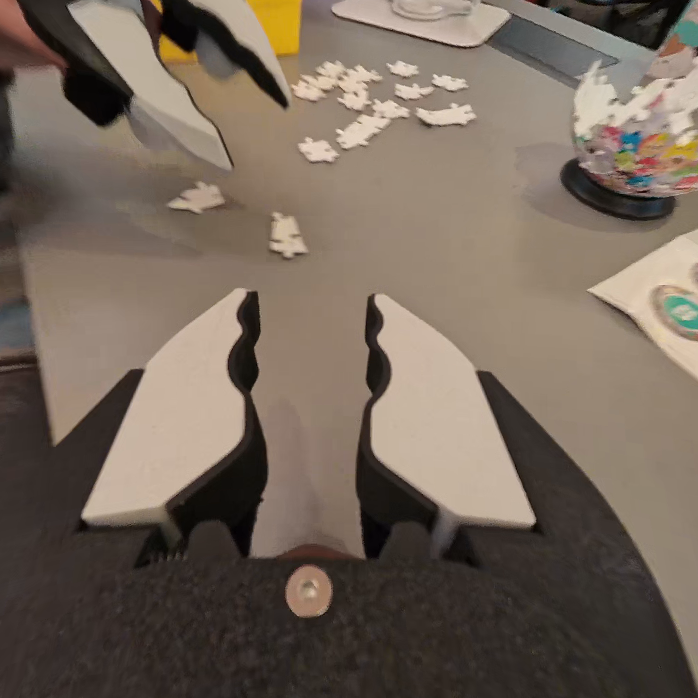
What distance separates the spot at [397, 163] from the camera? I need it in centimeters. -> approx. 34 cm
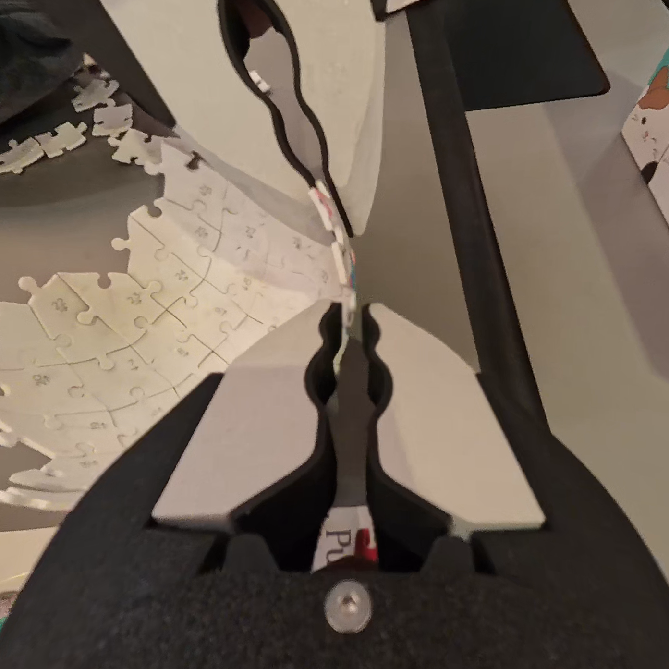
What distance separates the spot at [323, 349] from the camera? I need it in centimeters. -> approx. 10 cm
